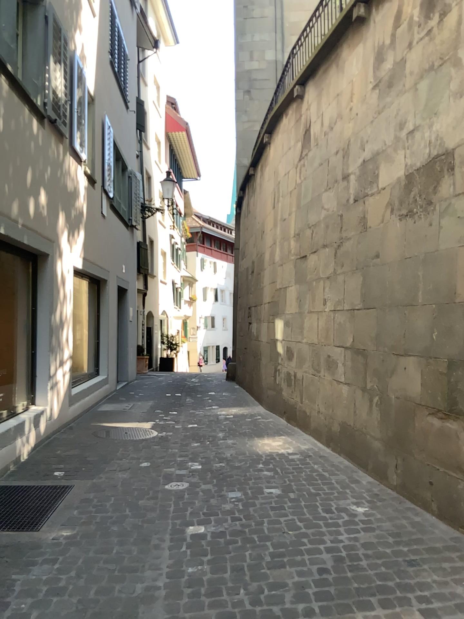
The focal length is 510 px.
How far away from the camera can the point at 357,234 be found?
4668mm

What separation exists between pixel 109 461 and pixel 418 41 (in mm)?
4268

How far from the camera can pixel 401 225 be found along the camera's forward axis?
152 inches

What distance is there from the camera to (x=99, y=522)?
3.34 metres

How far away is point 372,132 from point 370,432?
2.55m

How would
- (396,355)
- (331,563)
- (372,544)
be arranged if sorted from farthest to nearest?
1. (396,355)
2. (372,544)
3. (331,563)

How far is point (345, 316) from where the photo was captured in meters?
4.86

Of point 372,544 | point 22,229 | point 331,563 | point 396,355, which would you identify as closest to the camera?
point 331,563

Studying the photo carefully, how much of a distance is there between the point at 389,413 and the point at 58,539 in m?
2.47

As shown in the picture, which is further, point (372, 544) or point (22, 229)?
point (22, 229)

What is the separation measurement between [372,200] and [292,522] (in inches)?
104

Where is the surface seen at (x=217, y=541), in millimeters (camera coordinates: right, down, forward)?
(-90, 1366, 3008)

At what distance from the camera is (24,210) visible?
4.86 m

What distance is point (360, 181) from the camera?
4652mm

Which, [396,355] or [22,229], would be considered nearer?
[396,355]

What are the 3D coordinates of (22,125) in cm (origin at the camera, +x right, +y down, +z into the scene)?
(-198, -171, 484)

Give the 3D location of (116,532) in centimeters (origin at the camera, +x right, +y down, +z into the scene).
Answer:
(-72, 139, 319)

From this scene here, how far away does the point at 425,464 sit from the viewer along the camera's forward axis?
3398 millimetres

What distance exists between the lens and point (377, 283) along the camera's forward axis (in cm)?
422

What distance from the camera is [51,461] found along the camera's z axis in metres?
4.70

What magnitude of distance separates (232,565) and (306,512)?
2.75 ft

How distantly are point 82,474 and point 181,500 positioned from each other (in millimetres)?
1120
